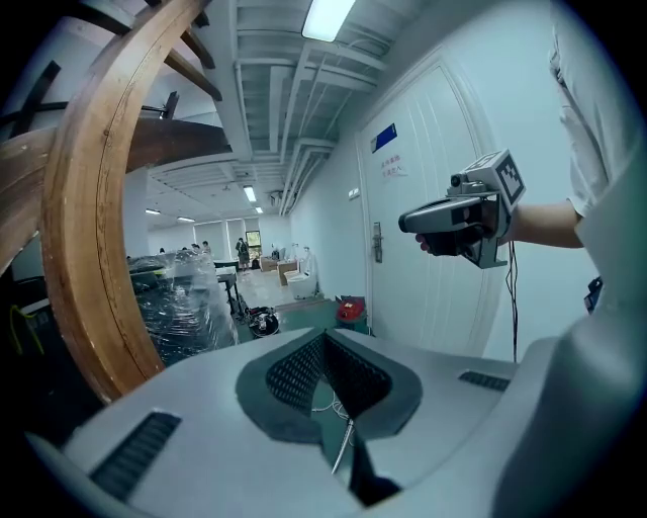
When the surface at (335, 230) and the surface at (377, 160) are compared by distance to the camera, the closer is the surface at (377, 160).
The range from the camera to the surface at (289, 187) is 11.2 ft.
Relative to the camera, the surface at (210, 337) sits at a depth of 2.3 ft.
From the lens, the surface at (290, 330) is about 5.8 ft away.
